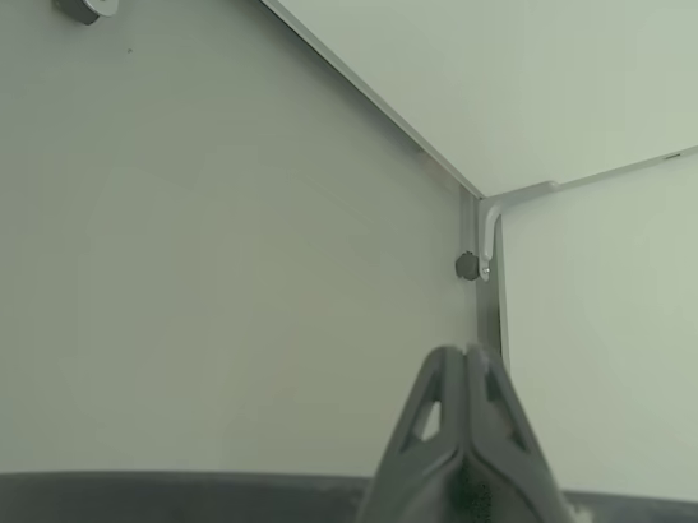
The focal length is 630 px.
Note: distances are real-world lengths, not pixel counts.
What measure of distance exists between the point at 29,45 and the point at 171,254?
260 millimetres

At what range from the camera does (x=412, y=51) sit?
106.1 cm

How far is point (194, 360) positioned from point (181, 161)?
0.259 meters

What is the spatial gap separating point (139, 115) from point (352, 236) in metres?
0.430

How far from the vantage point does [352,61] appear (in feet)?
3.613

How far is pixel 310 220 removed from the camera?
3.432 feet

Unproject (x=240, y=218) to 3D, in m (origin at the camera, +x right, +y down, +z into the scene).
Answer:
(-0.148, -0.058, 0.915)

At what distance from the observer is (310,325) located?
981 mm

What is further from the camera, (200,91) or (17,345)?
(200,91)

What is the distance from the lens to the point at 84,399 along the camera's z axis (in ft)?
2.187

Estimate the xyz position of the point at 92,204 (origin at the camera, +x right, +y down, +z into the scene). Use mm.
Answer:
(-274, -59, 735)

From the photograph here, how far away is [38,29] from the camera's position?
740 millimetres

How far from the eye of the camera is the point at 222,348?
82.8 centimetres

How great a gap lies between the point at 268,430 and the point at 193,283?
221 mm

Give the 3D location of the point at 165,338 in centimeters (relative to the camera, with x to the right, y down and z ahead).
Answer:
(-21.1, 9.2, 76.4)

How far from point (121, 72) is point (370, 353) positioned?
56.8cm

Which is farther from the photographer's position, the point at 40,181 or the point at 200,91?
the point at 200,91

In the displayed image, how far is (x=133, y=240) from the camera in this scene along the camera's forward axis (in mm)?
763

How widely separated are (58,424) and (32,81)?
14.07 inches

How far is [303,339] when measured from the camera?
957mm
